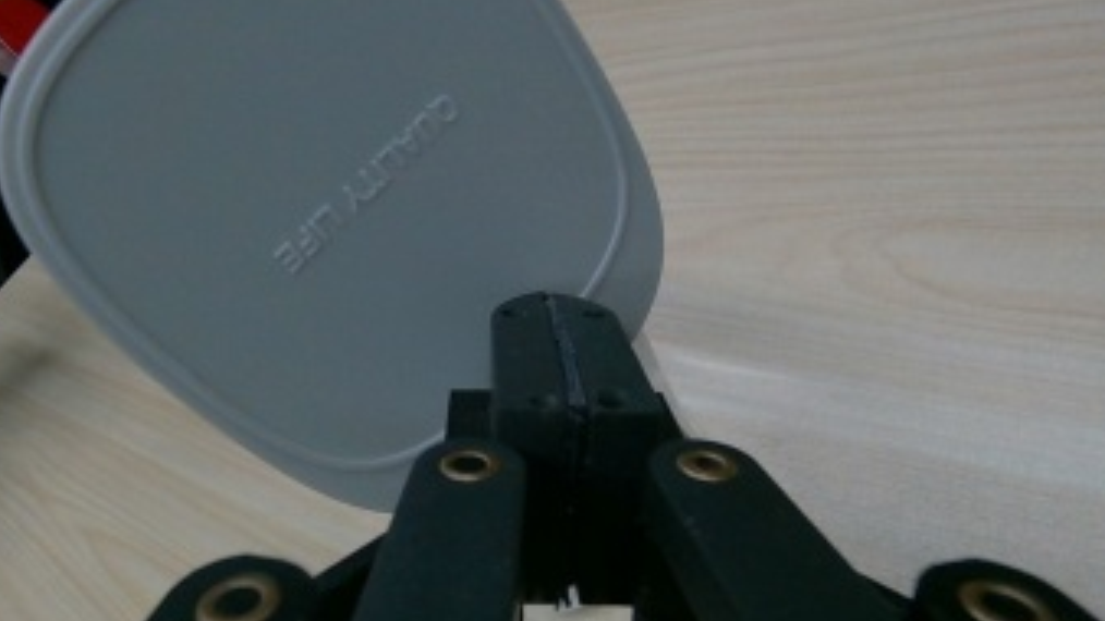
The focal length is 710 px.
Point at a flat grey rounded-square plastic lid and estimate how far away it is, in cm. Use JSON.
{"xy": [318, 194], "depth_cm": 9.6}
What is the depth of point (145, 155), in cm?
8.8
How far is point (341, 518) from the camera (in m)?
0.252
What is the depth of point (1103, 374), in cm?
17.2
